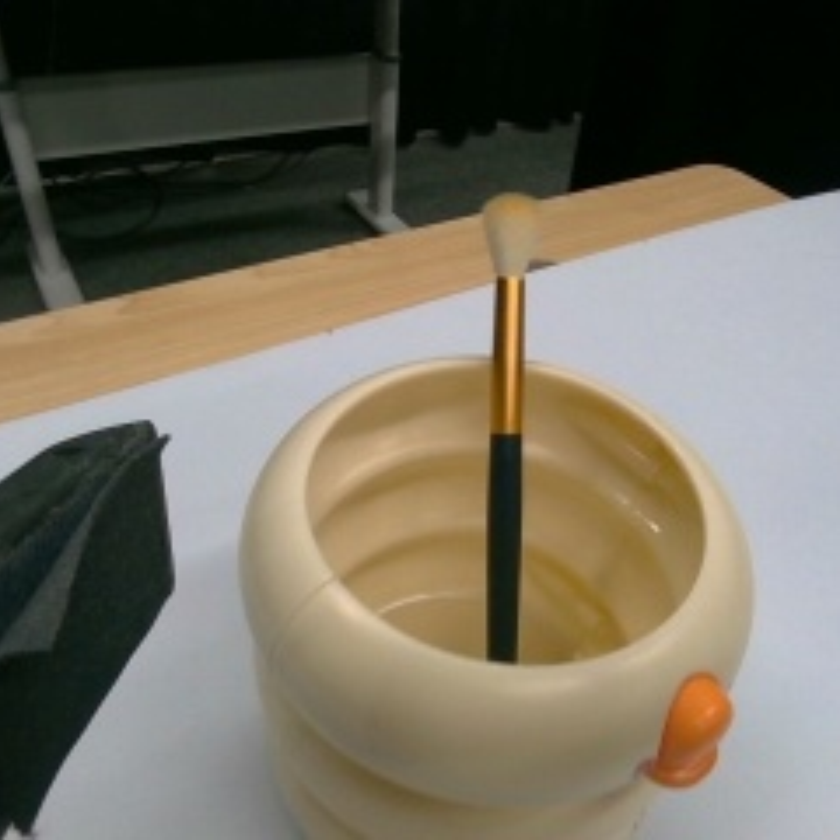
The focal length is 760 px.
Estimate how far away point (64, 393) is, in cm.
32.8
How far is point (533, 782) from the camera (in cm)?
12.2
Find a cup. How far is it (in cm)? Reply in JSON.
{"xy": [435, 743], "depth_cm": 12.1}
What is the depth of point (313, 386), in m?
0.319
